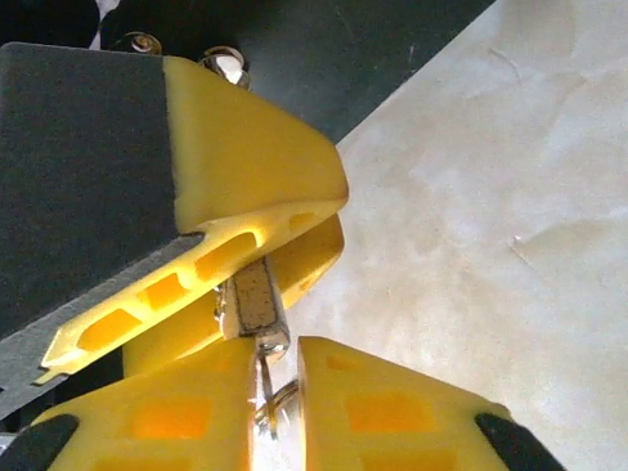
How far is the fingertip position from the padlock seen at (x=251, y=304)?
1.2 centimetres
